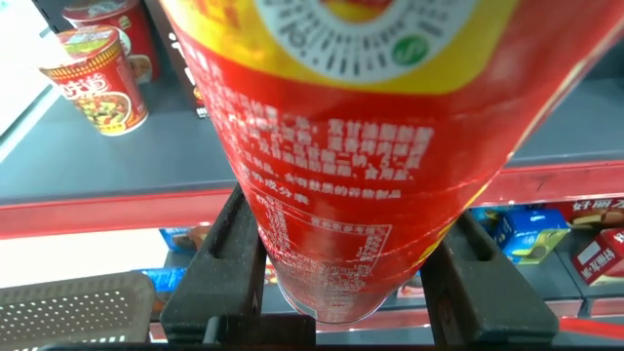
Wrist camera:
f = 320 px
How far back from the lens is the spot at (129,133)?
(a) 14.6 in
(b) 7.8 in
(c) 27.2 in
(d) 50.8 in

(a)

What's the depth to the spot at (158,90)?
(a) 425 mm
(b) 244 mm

(a)

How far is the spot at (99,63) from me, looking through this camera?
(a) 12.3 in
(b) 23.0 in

(a)

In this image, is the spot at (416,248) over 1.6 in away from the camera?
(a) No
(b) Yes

(b)

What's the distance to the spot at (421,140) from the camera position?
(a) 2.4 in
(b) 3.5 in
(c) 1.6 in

(c)

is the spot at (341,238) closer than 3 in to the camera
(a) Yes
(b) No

(a)

